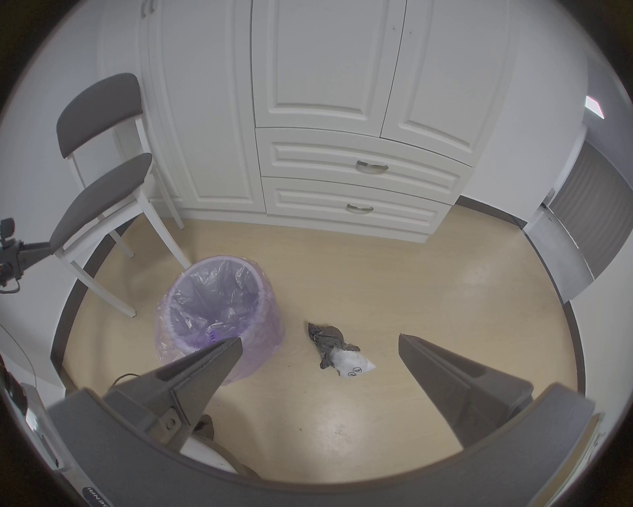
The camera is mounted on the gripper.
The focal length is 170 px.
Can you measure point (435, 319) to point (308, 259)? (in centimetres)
56.6 centimetres
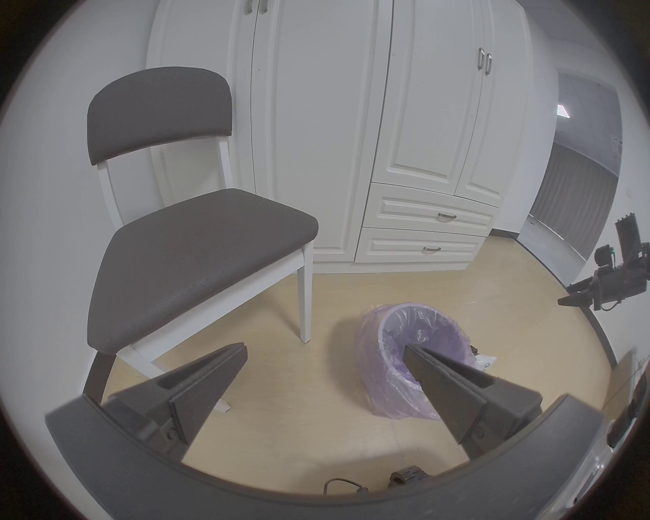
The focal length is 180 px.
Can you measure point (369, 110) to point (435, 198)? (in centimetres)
42.9 centimetres
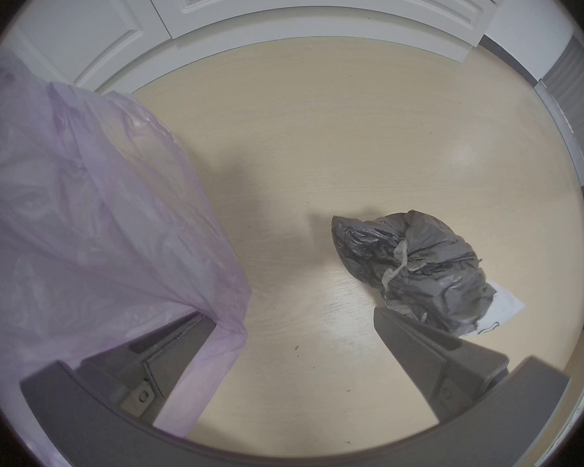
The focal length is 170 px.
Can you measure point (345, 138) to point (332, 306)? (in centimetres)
20.4 centimetres
